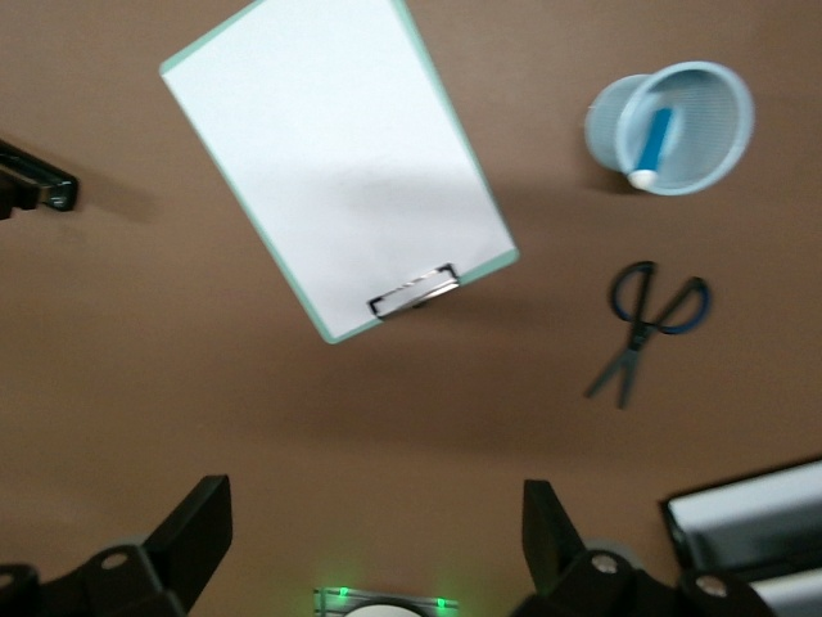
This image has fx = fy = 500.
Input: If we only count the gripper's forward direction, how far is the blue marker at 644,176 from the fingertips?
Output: 0.200m.
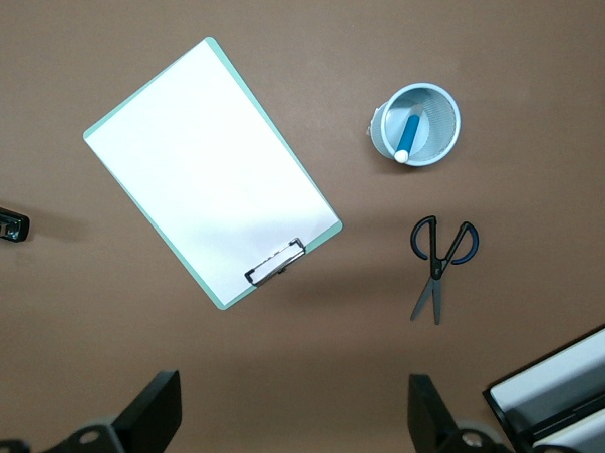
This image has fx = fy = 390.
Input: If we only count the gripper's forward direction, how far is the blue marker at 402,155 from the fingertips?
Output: 0.274m.
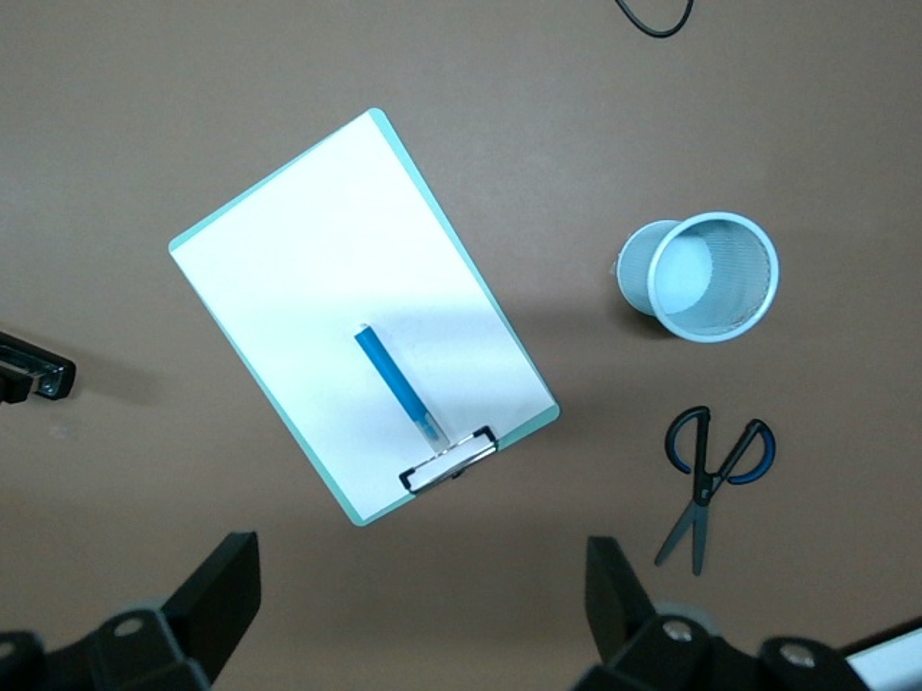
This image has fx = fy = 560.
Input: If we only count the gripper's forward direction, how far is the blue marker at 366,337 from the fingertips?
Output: 0.324m.
